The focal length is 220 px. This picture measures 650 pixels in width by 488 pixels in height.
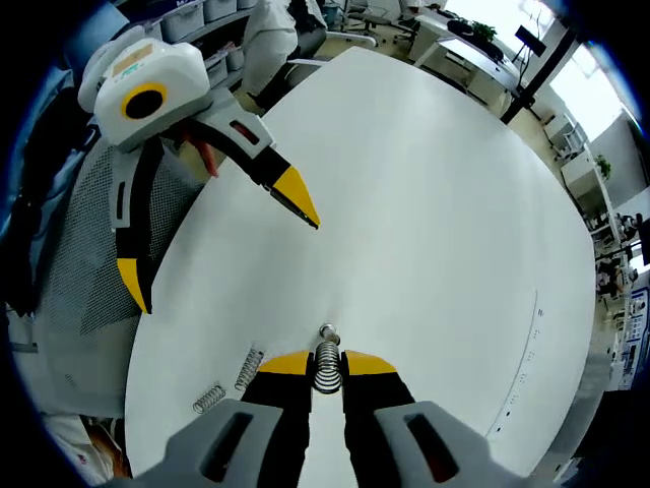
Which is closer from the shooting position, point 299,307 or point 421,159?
point 299,307

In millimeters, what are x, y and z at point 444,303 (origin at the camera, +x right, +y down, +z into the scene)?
(142, 63, 232)

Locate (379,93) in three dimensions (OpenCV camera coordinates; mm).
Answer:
(96, -301, 316)

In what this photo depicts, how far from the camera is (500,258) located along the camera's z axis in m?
0.26

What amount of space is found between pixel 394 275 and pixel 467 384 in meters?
0.20

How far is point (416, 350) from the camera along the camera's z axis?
216 millimetres

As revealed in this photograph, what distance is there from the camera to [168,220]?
22.8 cm

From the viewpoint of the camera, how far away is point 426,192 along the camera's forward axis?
0.27m

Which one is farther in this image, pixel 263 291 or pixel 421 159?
pixel 421 159

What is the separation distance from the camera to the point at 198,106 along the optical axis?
0.10 m

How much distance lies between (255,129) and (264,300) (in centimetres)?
16.4

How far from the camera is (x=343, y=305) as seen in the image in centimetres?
22.2

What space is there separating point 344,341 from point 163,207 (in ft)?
0.91

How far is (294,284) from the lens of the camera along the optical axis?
223 millimetres

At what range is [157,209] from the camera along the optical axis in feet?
0.69

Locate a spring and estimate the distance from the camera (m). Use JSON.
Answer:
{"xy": [327, 365], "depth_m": 0.101}

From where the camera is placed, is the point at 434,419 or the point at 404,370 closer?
the point at 434,419

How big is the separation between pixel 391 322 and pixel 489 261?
181 mm
